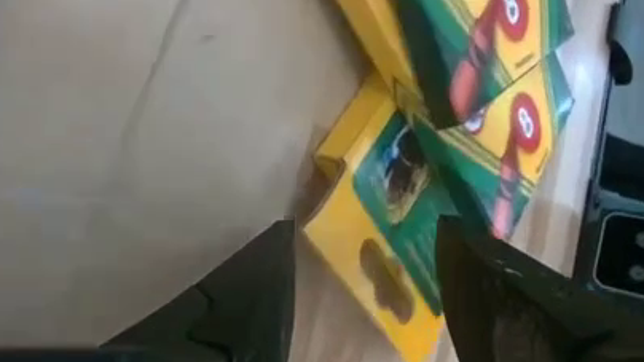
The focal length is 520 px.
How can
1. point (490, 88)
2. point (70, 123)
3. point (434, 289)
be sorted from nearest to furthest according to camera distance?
point (70, 123), point (490, 88), point (434, 289)

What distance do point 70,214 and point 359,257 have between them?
6.2 centimetres

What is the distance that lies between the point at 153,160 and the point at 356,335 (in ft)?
0.257

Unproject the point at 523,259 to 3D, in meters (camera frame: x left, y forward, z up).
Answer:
(-0.032, 0.083, -0.012)

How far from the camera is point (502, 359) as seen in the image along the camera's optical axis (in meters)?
0.077

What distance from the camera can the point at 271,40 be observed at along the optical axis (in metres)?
0.107

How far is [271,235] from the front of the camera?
94 millimetres

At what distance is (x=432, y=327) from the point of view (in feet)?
0.472

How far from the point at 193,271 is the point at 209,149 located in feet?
0.077

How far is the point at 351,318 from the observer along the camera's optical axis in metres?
0.139

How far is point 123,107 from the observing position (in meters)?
0.085

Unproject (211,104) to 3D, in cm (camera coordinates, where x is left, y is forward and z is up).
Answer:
(2.1, 9.8, 1.5)

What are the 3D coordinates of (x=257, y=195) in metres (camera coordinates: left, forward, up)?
(0.014, 0.109, -0.003)

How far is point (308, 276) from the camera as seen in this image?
0.124m

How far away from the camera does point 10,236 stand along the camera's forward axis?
0.075 metres

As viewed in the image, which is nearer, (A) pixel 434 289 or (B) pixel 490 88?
(B) pixel 490 88

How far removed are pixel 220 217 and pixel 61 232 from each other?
0.030 m

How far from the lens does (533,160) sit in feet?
0.482

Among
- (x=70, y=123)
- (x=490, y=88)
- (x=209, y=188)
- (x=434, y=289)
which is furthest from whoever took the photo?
(x=434, y=289)

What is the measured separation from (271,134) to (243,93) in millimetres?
12

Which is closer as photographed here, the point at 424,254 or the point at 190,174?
the point at 190,174

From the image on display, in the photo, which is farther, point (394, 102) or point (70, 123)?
point (394, 102)
